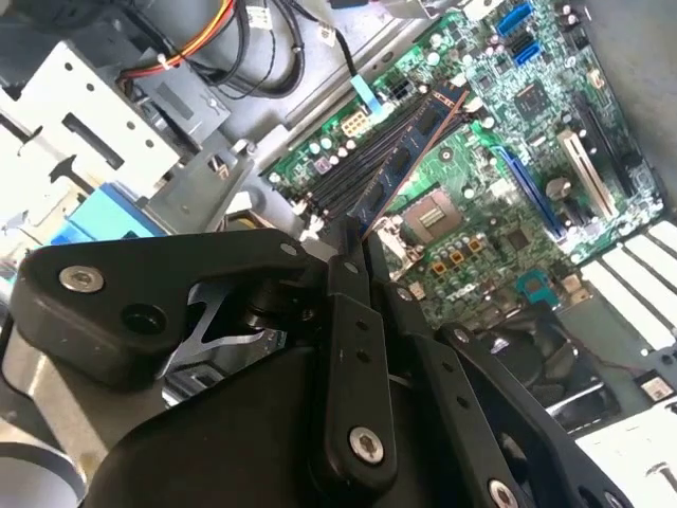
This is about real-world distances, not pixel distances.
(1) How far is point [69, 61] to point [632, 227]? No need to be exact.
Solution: 42cm
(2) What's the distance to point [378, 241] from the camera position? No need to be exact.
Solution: 15cm
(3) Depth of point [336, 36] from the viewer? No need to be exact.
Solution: 29cm
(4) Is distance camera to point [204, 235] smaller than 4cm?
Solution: no
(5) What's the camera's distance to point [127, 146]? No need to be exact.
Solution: 18cm
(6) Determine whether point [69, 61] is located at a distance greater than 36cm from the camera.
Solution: no
